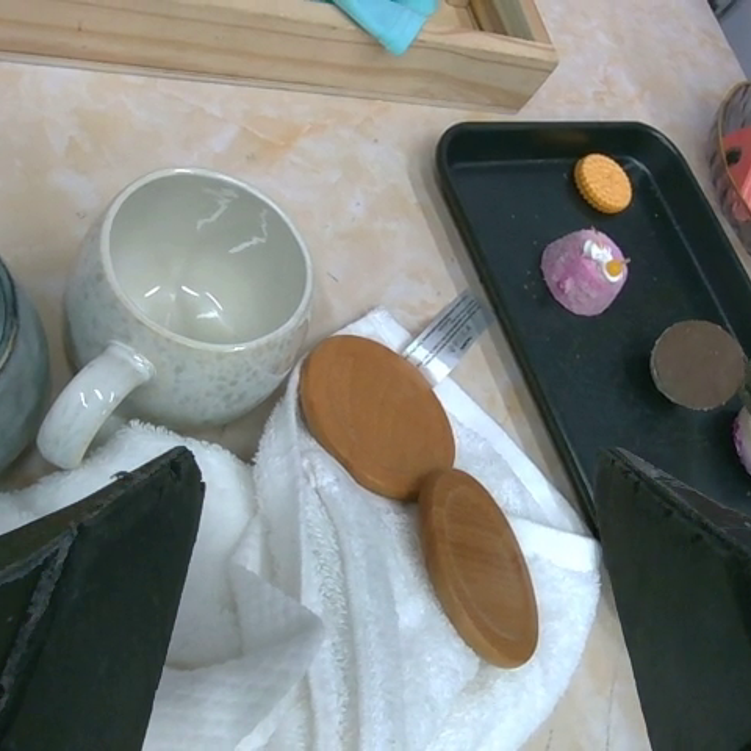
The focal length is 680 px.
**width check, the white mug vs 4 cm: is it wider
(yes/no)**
yes

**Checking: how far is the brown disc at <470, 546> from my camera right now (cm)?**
I'd say 29.4 cm.

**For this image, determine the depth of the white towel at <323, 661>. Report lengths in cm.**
It's roughly 21.0 cm from the lens.

